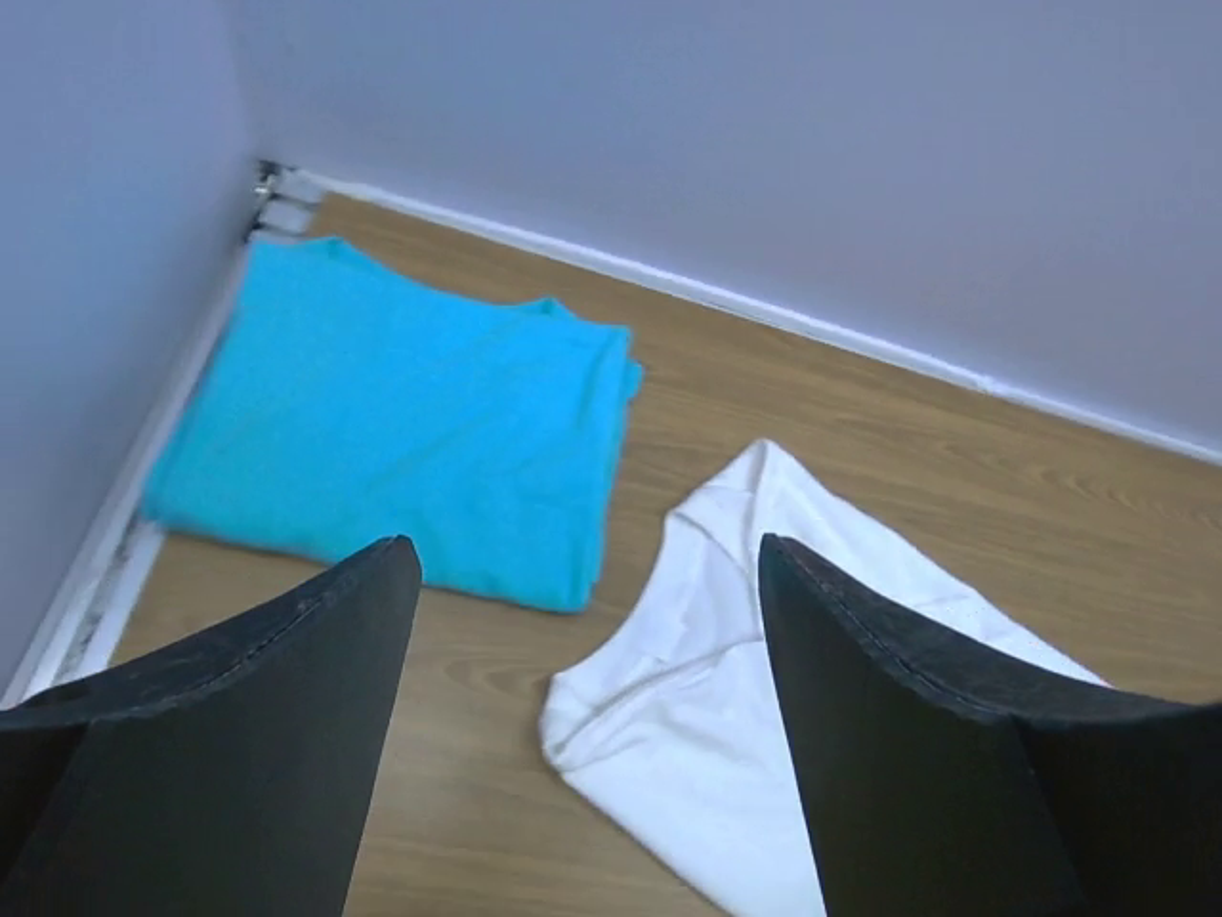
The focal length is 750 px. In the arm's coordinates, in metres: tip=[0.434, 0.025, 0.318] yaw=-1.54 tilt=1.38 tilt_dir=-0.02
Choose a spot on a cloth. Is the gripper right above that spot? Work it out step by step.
Cloth: pixel (371, 405)
Where the gripper would land: (463, 745)
Offset right in the image ≈ -0.074 m
Offset up in the image ≈ 0.193 m
Image right, in the arm's axes = (cos(yaw), sin(yaw)) = (cos(-1.54), sin(-1.54)) = (0.031, -1.000)
Image up, in the arm's axes = (-sin(yaw), cos(yaw)) = (1.000, 0.031)
Move = offset right × image right + offset up × image up = -0.074 × (0.031, -1.000) + 0.193 × (1.000, 0.031) = (0.191, 0.080) m
New position = tip + move = (0.434, 0.025) + (0.191, 0.080) = (0.625, 0.105) m
Length of the move = √(0.191² + 0.080²) = 0.207 m
Lined up (within 0.02 m)? 0.207 ≥ 0.02, so no
